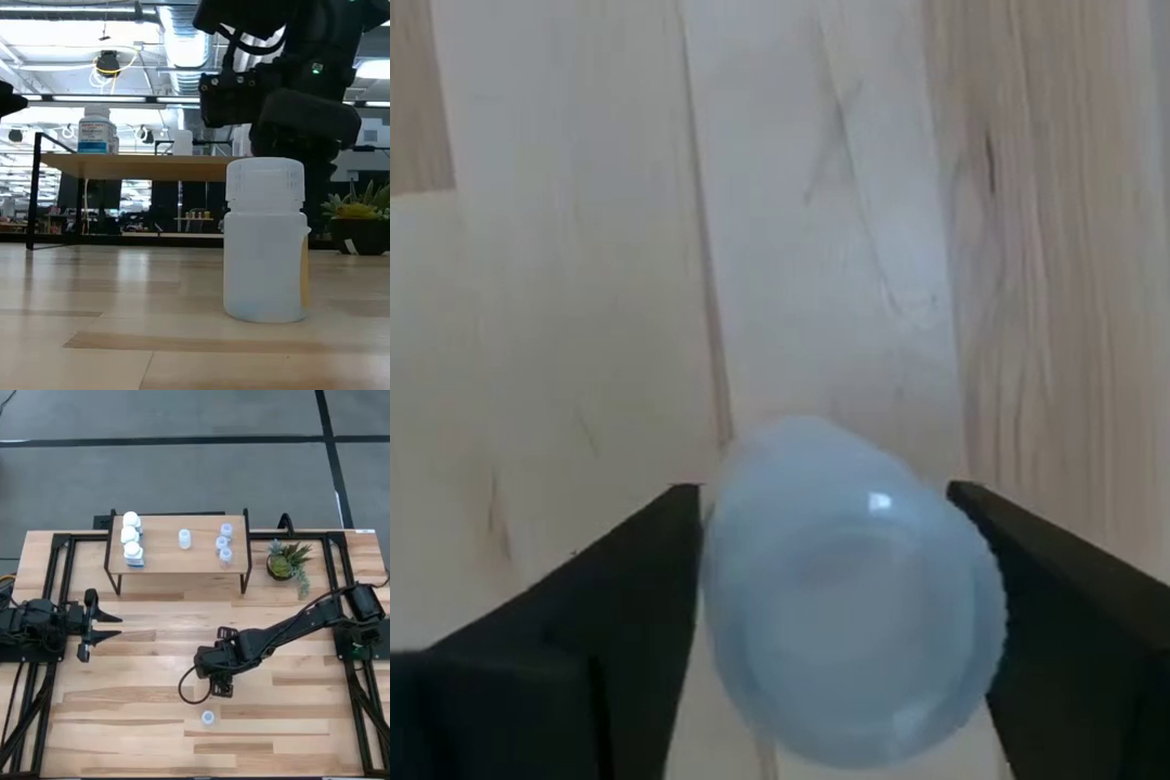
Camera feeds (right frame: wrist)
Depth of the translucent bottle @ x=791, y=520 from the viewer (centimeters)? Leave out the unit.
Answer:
7.6
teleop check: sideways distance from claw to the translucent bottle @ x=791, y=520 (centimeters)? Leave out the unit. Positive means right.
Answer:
-0.7
